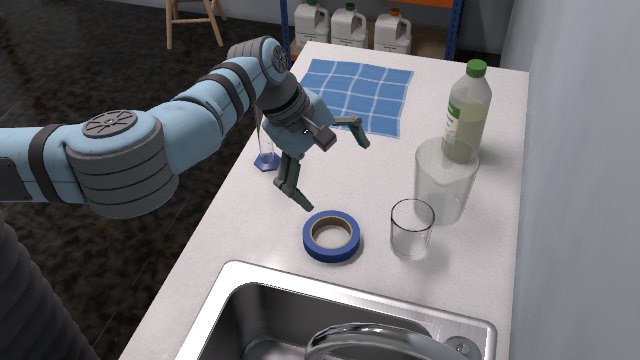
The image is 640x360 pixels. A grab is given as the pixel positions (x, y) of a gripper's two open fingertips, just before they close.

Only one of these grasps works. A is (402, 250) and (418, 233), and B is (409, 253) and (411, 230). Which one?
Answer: B

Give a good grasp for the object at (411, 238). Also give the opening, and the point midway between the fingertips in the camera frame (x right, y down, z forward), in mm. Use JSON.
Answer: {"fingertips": [[384, 231], [432, 243]], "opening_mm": 88, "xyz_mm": [161, 105, 1004]}

